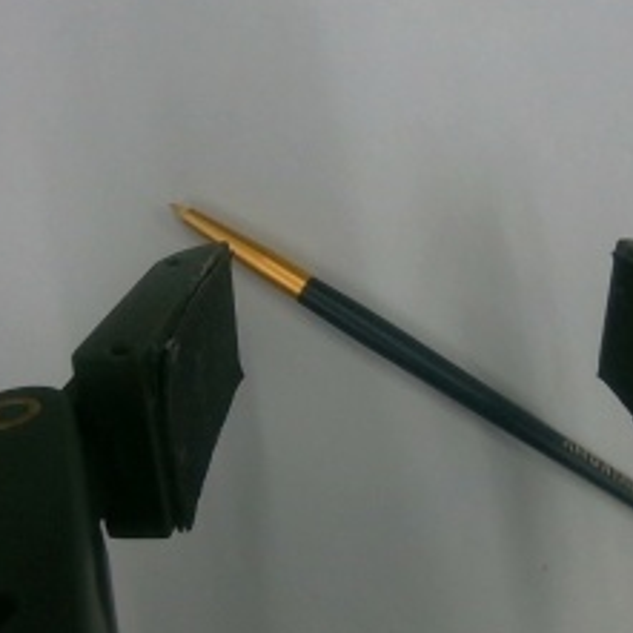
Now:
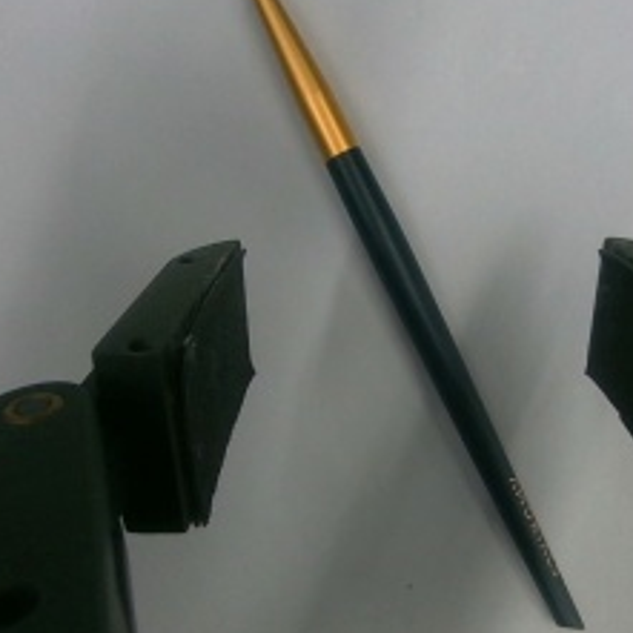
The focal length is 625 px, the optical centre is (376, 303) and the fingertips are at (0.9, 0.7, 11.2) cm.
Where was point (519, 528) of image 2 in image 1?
[590, 475]
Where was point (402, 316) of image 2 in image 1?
[398, 364]
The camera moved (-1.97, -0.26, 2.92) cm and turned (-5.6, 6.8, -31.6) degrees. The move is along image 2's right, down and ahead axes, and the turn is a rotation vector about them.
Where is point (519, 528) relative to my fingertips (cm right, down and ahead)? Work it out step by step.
Same point in image 1: (590, 475)
Lens distortion: small
With the camera's turn undone = (590, 475) rotated by (5.6, -6.8, 31.6) degrees = (411, 473)
Shift in x = 411 - 519 = -108 px
Pixels from centre = 411 - 376 = 35 px
Depth = (focal length * move right - pixels from centre * move ahead) / shift = (625 * (-1.97) - 35 * 2.92) / (-108) = (-1231.25 - 102.2) / (-108) = -1333.45 / (-108) = 12.3 cm
Right of the camera = (x - centre x) * depth / focal length = (519 - 376) * 12.3 / 625 = 2.8 cm
Down from the camera = (y - centre y) * depth / focal length = (528 - 303) * 12.3 / 625 = 4.4 cm
From the fingertips = (right, down, depth) - fingertips = (2.8, 4.4, 12.3) - (0.9, 0.7, 11.2) = (1.9, 3.7, 1.1) cm
Between the fingers? no
